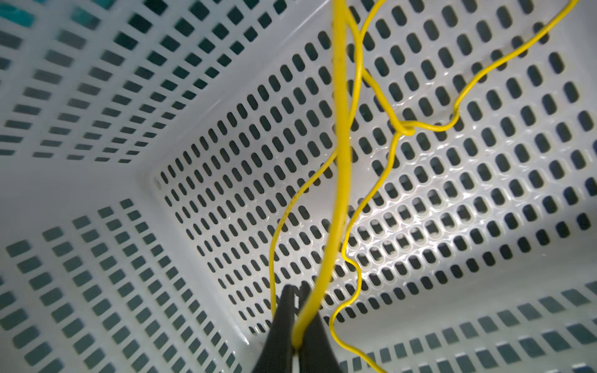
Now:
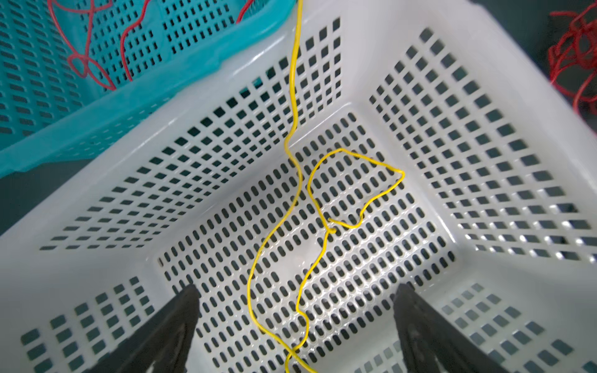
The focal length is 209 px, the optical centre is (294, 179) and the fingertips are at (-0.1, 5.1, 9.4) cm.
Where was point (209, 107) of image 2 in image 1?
out of view
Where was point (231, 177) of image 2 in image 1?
[235, 54]
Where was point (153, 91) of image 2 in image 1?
out of view
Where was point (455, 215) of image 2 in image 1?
out of view
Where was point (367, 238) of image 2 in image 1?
[479, 155]
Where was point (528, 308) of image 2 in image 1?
out of view
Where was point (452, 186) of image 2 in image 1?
out of view
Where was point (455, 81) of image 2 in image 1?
out of view
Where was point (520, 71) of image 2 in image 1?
out of view
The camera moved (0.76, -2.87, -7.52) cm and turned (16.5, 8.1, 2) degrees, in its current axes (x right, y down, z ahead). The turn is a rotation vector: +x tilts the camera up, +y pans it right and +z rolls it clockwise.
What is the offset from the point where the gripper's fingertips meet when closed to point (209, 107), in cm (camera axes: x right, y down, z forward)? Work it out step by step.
Same point in image 1: out of view, so can't triangulate
Depth by eye ≈ 13.0 cm
Right of the camera ≈ -5.3 cm
Down from the camera ≈ -4.2 cm
Offset = (right, down, depth) − fingertips = (-5.3, -4.2, 13.0) − (-0.1, 5.1, 9.4) = (-5.2, -9.3, 3.6) cm
Between the fingers? no
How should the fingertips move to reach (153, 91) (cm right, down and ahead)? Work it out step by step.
Same point in image 1: out of view, so can't triangulate
Depth by eye ≈ 11.9 cm
Right of the camera ≈ -8.0 cm
Down from the camera ≈ -4.7 cm
Offset = (right, down, depth) − fingertips = (-8.0, -4.7, 11.9) − (-0.1, 5.1, 9.4) = (-7.9, -9.8, 2.5) cm
Between the fingers? no
